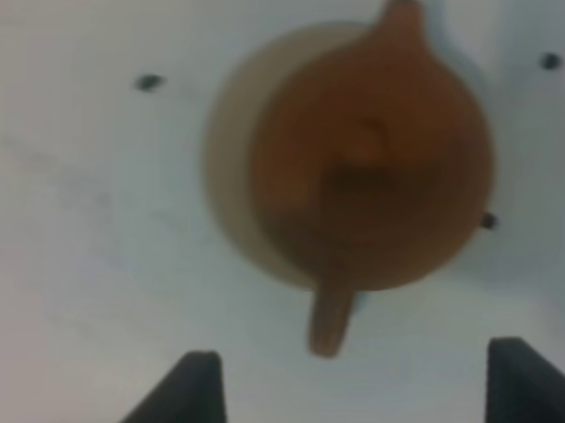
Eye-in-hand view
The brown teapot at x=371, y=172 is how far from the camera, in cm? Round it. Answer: 21 cm
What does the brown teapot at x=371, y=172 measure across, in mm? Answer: 82 mm
